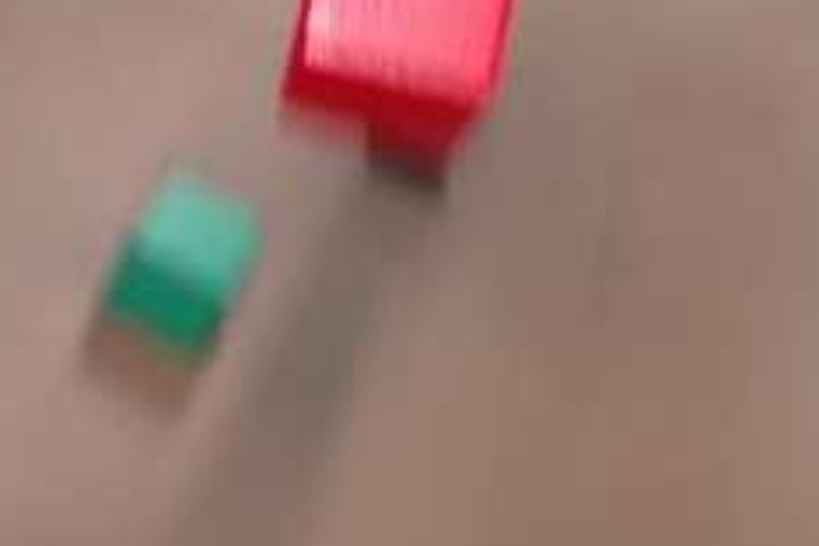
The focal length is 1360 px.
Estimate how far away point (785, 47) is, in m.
1.202
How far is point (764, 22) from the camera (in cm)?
121.5
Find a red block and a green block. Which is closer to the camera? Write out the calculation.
Red block: pixel (421, 92), depth ~ 51.1 cm
Green block: pixel (187, 260), depth ~ 59.3 cm
Comparison: 51.1 < 59.3
Closer: red block
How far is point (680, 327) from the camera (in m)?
0.837
